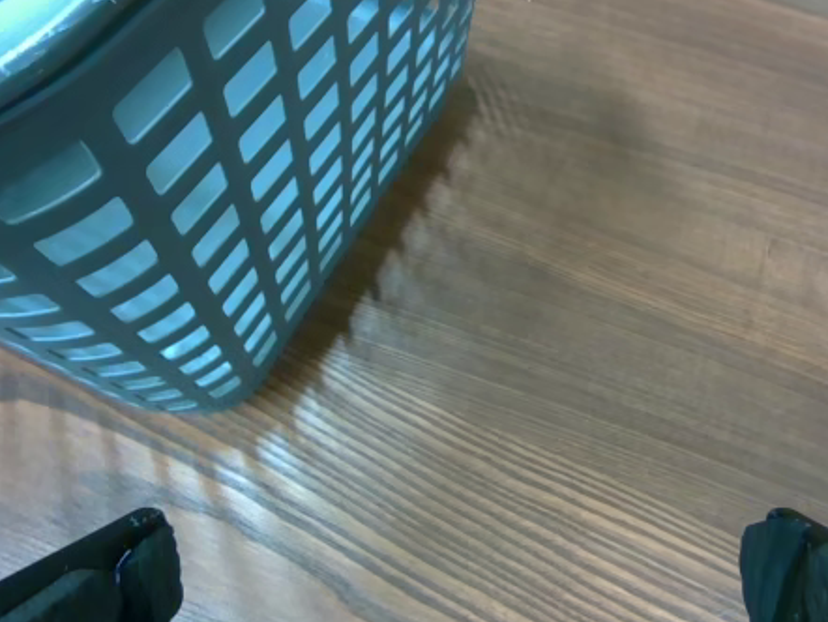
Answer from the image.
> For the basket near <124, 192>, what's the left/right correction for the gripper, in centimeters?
Best guess: 9.5 cm to the left.
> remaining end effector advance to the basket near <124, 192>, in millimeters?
Estimated 95 mm.
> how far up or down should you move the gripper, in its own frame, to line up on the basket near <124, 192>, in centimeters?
Move the gripper 3.2 cm up.
